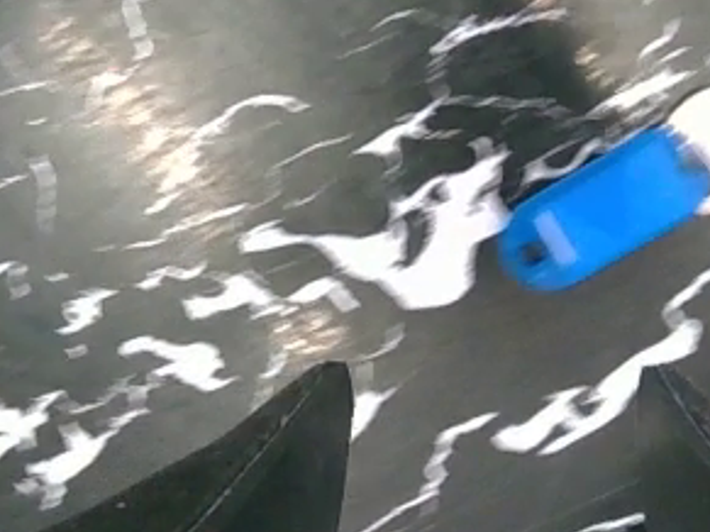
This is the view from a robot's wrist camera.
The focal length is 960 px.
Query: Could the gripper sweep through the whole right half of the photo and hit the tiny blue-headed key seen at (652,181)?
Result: yes
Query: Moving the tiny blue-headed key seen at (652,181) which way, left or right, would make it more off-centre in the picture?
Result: right
